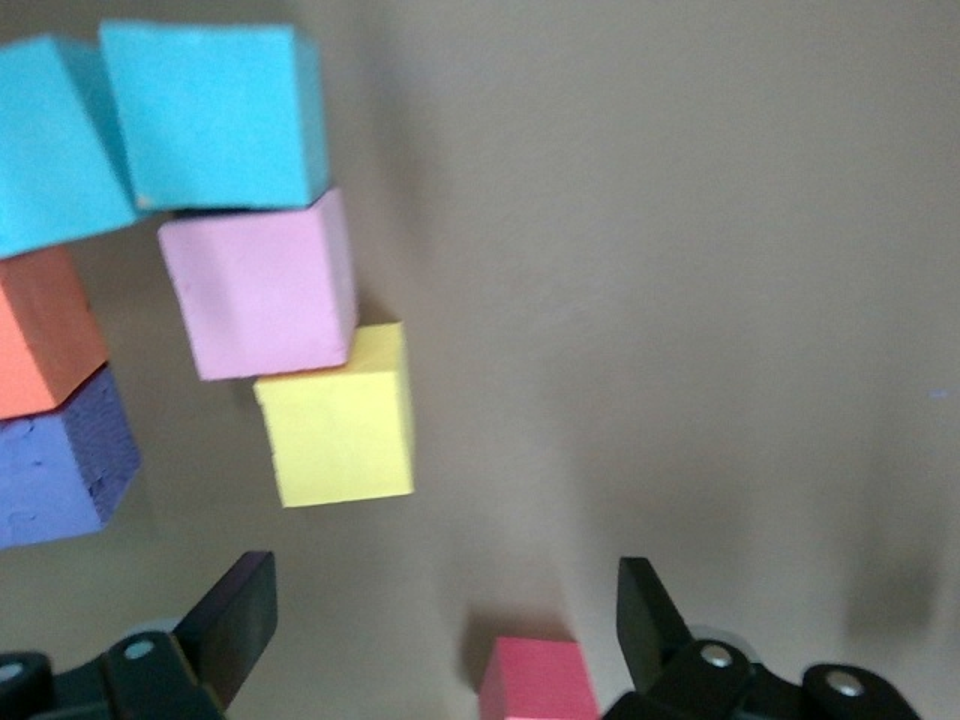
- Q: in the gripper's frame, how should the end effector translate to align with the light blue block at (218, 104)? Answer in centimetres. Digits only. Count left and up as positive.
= (8.1, 14.9)
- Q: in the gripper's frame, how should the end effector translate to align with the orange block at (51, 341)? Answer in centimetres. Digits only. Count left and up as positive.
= (17.0, 6.6)
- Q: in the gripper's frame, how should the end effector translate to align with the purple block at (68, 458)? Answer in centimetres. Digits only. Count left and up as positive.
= (16.6, 1.6)
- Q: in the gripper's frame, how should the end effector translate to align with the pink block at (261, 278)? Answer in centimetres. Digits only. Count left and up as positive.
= (7.6, 9.1)
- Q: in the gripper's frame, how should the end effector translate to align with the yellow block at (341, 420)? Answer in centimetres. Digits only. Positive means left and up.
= (5.1, 3.2)
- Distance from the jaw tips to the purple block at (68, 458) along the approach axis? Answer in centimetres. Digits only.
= 8.1
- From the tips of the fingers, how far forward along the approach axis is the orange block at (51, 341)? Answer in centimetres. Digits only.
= 8.1
